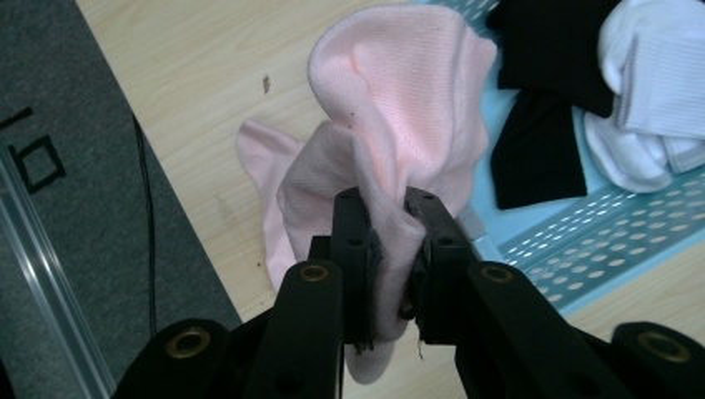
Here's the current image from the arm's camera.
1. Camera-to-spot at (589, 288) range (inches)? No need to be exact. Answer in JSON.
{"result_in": 9}
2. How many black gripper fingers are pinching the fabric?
Two black fingers are pinching the fabric.
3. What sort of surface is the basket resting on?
It's resting on a light, wood-look tabletop.
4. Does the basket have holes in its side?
Yes, it does.
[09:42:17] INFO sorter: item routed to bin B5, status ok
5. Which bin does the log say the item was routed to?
The log says the item was routed to bin B5.
